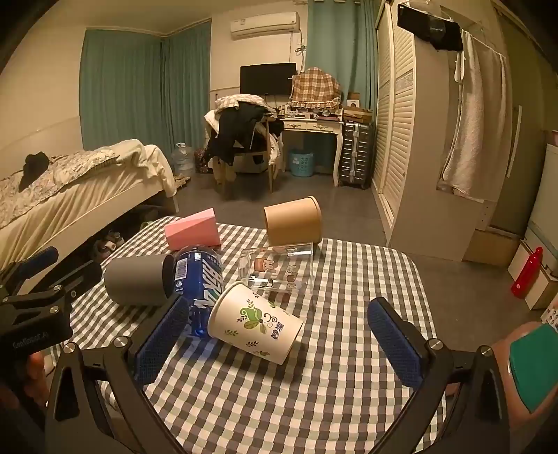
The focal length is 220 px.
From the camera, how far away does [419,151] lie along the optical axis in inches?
35.19

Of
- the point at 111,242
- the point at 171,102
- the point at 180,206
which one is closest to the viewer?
the point at 111,242

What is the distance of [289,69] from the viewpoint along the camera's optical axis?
2046 mm

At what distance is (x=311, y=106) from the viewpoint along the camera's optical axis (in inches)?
81.68

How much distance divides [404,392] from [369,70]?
277.7 cm

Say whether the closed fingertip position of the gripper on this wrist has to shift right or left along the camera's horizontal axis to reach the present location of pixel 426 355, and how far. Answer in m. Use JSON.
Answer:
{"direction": "right", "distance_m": 0.052}

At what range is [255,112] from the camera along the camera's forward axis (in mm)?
1447

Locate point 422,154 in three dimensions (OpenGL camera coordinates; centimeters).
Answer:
(75.3, 42.1, -89.4)

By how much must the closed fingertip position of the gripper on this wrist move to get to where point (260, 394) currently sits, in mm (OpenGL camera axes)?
(-19, -121, -41)

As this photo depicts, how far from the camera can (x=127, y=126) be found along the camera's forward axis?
2.218 metres

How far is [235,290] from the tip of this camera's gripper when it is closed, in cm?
9.4

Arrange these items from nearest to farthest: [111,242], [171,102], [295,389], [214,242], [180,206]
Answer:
1. [295,389]
2. [214,242]
3. [111,242]
4. [180,206]
5. [171,102]

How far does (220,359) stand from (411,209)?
4.008 feet

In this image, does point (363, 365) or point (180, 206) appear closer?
point (363, 365)

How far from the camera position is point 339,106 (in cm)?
205.9

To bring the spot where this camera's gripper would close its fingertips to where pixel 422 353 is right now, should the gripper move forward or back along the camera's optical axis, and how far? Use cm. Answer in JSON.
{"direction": "back", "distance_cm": 7.3}

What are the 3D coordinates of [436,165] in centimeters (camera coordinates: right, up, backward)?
(84.5, 37.4, -88.9)

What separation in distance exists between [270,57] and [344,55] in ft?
2.992

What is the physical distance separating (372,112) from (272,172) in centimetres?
131.9

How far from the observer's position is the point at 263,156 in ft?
7.691

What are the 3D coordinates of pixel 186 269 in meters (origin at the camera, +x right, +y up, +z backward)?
(-0.110, -0.041, -0.235)

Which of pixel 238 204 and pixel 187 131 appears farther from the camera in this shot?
pixel 187 131

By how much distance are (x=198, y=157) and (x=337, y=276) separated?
278.4cm

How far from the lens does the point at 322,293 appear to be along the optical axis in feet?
0.965

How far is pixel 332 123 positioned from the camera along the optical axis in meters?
1.940

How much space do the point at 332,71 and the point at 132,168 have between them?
2321 millimetres
